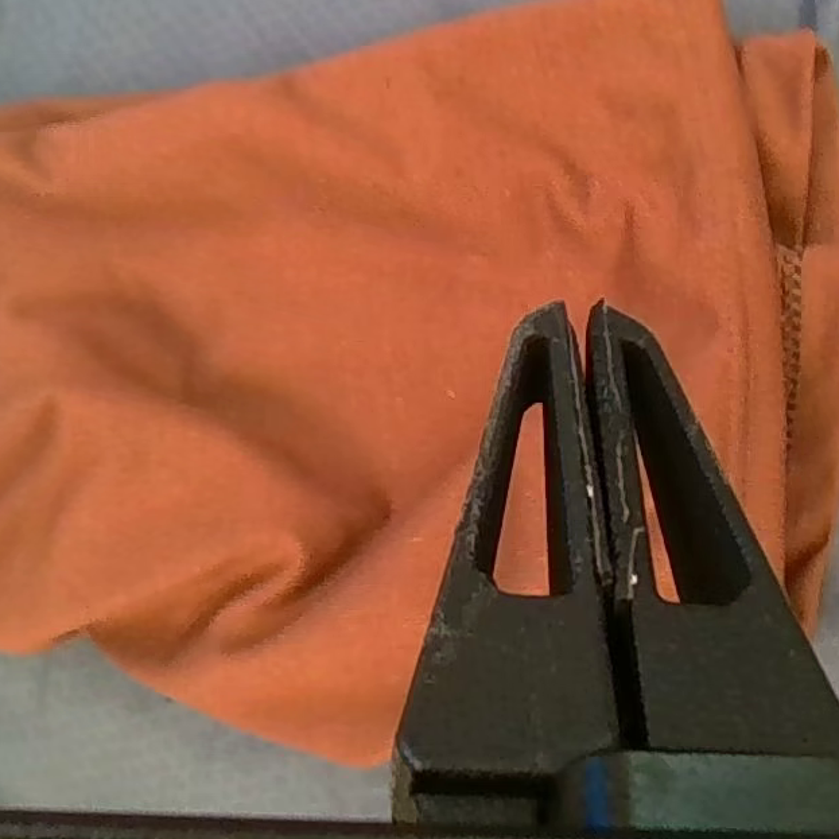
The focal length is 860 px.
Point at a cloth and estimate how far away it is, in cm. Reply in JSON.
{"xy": [113, 437], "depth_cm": 28.5}
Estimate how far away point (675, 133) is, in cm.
26.8
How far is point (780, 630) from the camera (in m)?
0.080
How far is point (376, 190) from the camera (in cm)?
29.3
